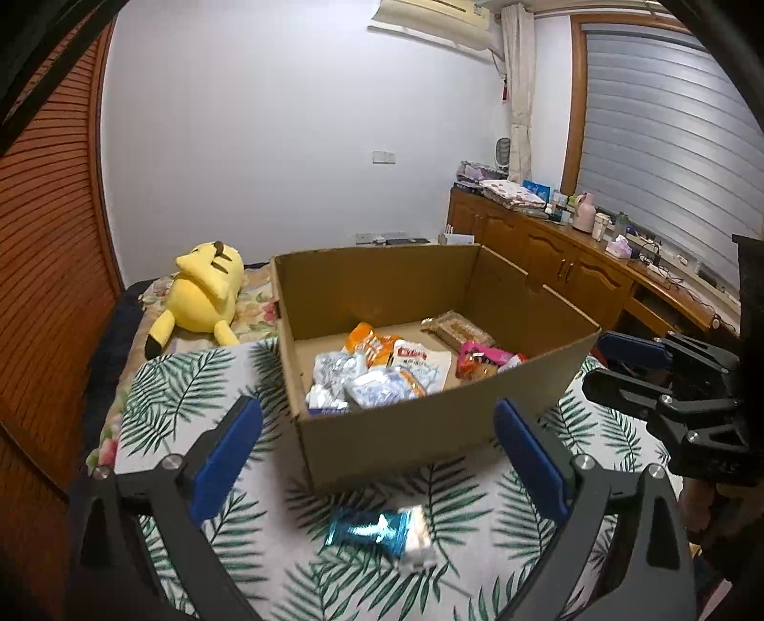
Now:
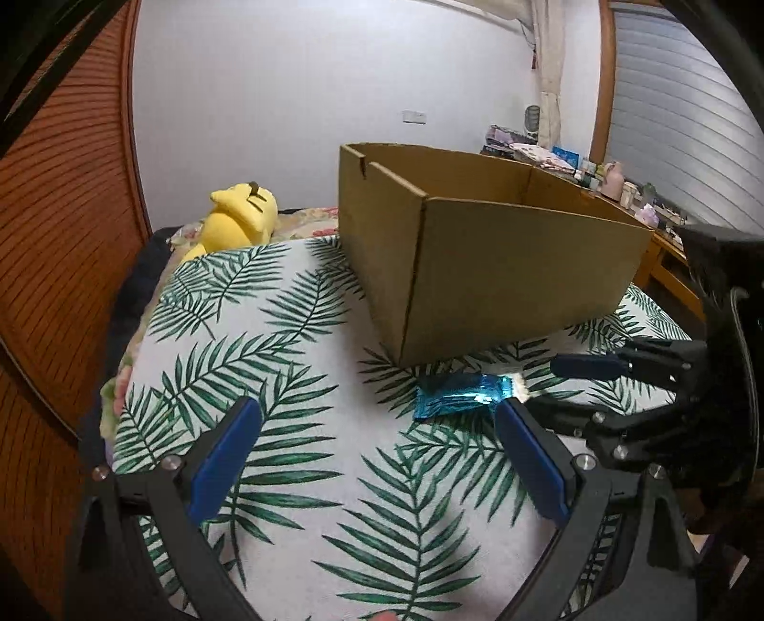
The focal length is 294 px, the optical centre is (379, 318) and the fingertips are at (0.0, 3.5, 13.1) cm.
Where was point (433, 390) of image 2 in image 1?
[341, 521]
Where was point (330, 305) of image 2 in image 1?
[265, 429]
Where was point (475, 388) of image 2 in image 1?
[374, 525]
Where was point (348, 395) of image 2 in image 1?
[275, 519]
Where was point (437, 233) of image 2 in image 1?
[315, 439]
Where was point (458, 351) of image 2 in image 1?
[368, 482]
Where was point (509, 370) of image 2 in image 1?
[414, 501]
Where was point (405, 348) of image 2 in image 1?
[316, 489]
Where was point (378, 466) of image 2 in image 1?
[295, 576]
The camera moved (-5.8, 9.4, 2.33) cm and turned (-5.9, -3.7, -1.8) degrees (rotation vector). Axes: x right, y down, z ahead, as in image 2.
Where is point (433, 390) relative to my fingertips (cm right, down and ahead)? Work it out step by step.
Match in image 1: (341, 521)
Lens distortion: too large to triangulate
Depth ~ 18.6 cm
Right of the camera ~ 3.5 cm
Down from the camera ~ 4.7 cm
From the fingertips = (right, down, depth) - fingertips = (3.5, 4.7, 18.6) - (0.0, 3.5, 13.1) = (3.5, 1.2, 5.5) cm
Between the fingers? no
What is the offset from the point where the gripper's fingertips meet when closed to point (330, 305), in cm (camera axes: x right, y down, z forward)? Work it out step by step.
Match in image 1: (265, 429)
Lens distortion: too large to triangulate
Depth ~ 26.4 cm
Right of the camera = (x - centre x) * depth / focal length = (330 - 379) * 26.4 / 294 = -4.4 cm
Down from the camera = (y - centre y) * depth / focal length = (305 - 318) * 26.4 / 294 = -1.2 cm
From the fingertips = (right, down, depth) - fingertips = (-4.4, -1.2, 26.4) - (0.0, 3.5, 13.1) = (-4.4, -4.7, 13.3) cm
Between the fingers? no
